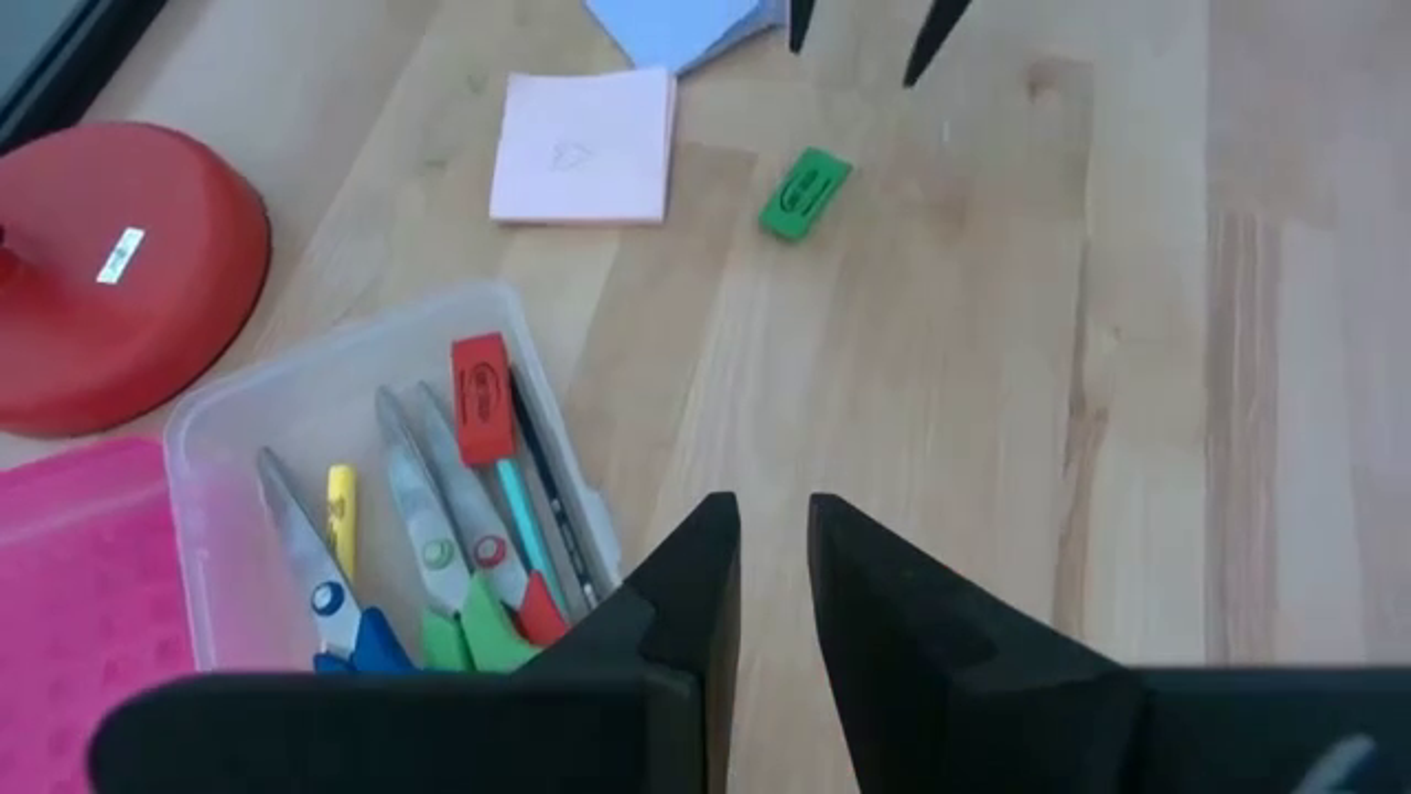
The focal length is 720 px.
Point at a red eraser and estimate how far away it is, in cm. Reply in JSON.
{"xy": [477, 353], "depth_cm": 26.9}
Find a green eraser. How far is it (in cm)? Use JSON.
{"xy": [816, 177], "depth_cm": 30.3}
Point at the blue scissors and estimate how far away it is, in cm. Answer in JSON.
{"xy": [360, 649], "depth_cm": 21.8}
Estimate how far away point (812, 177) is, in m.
0.303
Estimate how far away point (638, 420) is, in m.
0.274
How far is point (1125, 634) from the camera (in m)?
0.231
